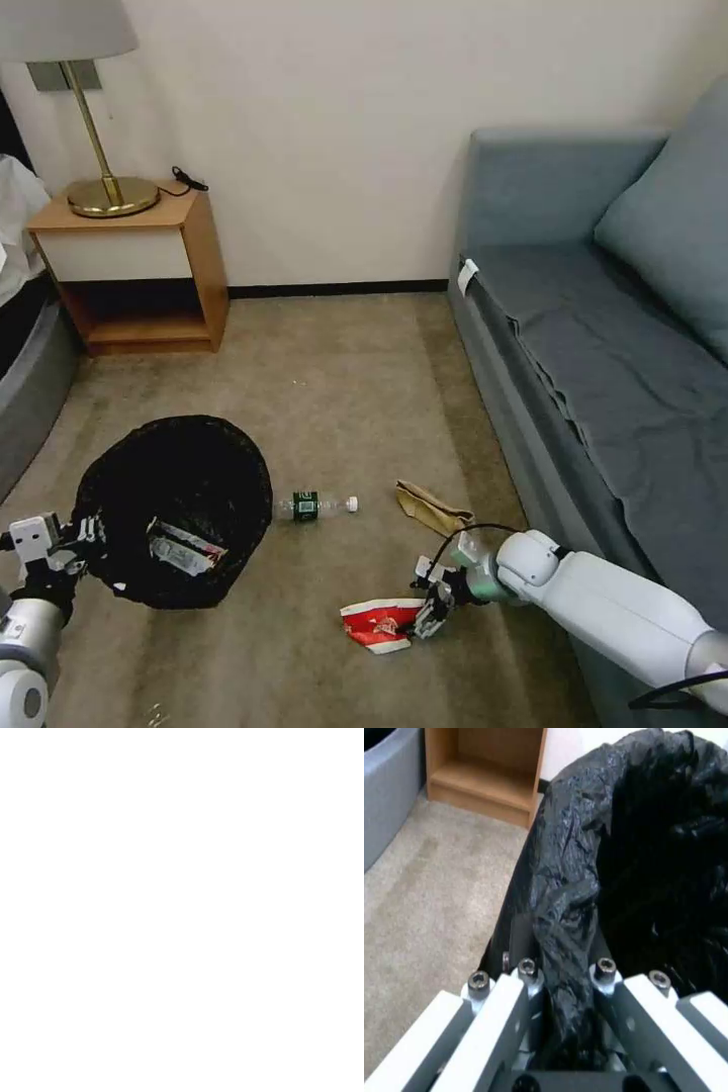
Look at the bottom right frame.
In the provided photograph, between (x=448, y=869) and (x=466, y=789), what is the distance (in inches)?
12.11

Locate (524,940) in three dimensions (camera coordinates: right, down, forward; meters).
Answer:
(-0.009, 0.009, 0.100)

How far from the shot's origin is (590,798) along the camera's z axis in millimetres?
121

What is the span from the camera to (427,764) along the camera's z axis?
2.690 feet

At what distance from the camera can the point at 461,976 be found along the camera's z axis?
0.493 meters

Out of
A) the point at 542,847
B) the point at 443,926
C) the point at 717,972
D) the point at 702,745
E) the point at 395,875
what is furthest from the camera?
the point at 395,875

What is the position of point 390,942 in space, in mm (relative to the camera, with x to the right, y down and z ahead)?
(-326, 51, 494)

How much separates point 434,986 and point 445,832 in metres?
0.457

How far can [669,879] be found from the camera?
21.7 centimetres

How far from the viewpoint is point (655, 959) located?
24.1 cm

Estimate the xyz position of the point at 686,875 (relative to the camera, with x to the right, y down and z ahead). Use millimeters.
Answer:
(116, -22, 212)

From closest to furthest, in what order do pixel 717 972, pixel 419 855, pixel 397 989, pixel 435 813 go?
pixel 717 972
pixel 397 989
pixel 419 855
pixel 435 813

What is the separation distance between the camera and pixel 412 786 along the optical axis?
77.8 cm

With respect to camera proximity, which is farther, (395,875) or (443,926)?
(395,875)

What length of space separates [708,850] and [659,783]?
66 mm

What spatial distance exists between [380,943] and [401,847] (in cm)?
28.3

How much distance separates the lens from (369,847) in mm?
584

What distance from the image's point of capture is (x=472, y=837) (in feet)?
2.642

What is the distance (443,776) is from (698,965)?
922mm

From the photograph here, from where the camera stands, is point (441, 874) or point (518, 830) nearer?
point (441, 874)

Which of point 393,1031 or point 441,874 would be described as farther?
point 441,874

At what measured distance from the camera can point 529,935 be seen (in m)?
0.101

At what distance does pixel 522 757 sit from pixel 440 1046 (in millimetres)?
1148
